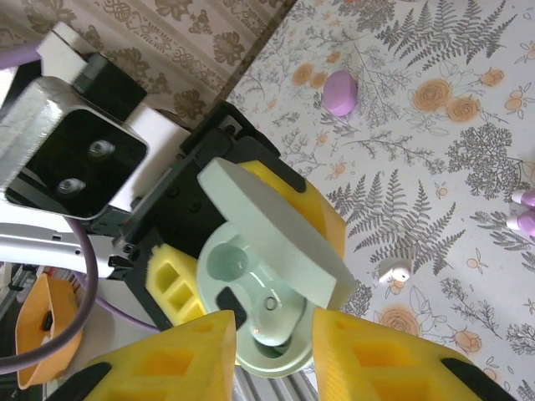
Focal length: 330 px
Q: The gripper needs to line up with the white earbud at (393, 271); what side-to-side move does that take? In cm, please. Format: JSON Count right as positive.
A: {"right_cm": 12}
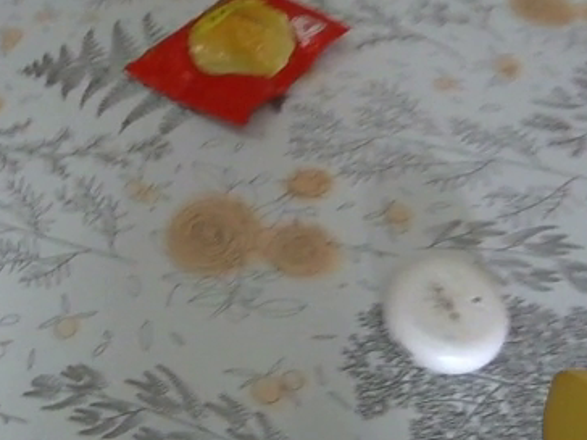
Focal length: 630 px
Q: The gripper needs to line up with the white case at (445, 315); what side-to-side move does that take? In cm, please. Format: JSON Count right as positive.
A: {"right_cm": 9}
